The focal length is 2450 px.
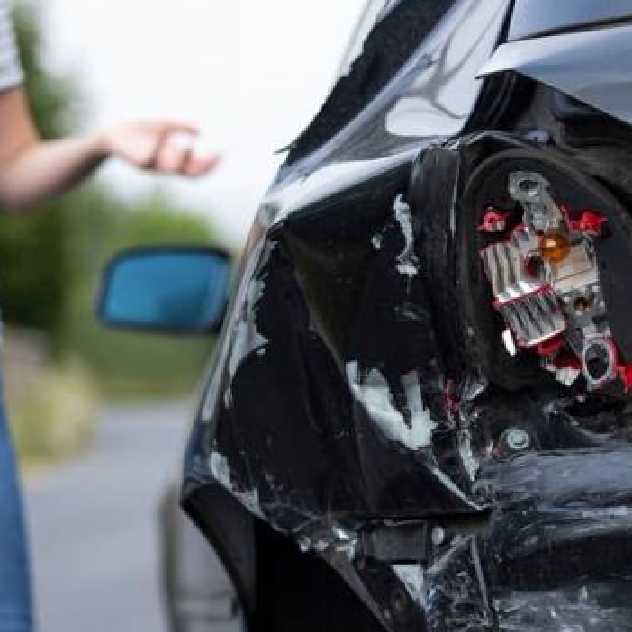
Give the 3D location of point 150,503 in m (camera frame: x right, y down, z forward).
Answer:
(-1.15, 1.30, 17.13)

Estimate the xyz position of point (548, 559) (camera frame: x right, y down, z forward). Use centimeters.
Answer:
(24, 25, 257)

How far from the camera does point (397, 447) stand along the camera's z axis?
9.13 ft

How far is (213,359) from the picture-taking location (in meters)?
3.21

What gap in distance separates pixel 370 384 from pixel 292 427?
0.14 metres

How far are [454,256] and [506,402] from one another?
176 millimetres

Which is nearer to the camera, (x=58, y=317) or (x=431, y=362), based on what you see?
(x=431, y=362)

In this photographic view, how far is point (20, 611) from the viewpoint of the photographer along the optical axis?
13.5 ft

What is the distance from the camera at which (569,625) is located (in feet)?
8.35

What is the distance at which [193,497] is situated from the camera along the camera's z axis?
124 inches

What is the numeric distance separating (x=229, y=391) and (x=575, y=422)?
47 cm

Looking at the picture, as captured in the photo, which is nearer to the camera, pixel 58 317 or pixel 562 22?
pixel 562 22

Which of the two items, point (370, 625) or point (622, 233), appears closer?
point (622, 233)

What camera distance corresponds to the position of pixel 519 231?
8.95 ft

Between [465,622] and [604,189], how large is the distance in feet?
1.62

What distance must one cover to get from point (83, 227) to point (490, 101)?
47.9 meters

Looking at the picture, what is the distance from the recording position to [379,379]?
2811mm

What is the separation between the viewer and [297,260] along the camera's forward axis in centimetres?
288

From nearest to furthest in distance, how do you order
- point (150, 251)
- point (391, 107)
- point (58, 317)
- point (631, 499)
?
1. point (631, 499)
2. point (391, 107)
3. point (150, 251)
4. point (58, 317)

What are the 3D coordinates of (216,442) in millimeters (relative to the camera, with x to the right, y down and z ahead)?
(-122, 155, 3026)

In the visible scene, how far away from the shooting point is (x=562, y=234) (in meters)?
2.72

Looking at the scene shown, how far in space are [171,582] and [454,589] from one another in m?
2.46

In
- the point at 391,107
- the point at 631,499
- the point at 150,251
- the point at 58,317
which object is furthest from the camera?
the point at 58,317
